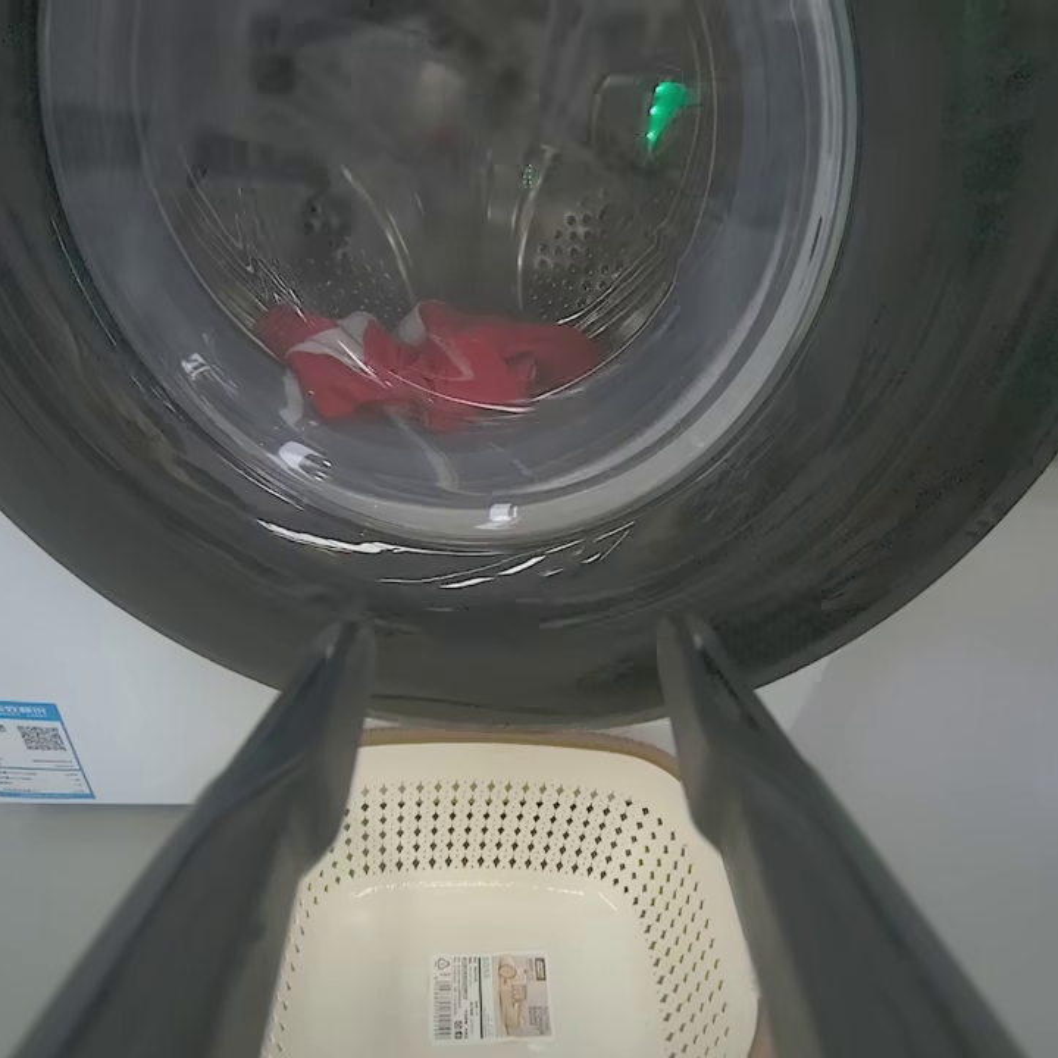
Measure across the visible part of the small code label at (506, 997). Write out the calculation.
Physical span ≈ 7.7 cm
Endpoints: (431, 999), (549, 996)
Span in pixels = √((549 - 431)² + (999 - 996)²) = 118 px
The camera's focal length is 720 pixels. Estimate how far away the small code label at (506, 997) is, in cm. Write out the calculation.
Distance from the camera = focal length · physical span / span in pixels = 720 · 7.7 / 118 = 47.0 cm
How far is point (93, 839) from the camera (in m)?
0.520
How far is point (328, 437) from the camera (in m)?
0.392
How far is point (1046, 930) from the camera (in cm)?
55.8
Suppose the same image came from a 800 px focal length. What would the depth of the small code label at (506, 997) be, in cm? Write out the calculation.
Distance from the camera = focal length · physical span / span in pixels = 800 · 7.7 / 118 = 52.2 cm
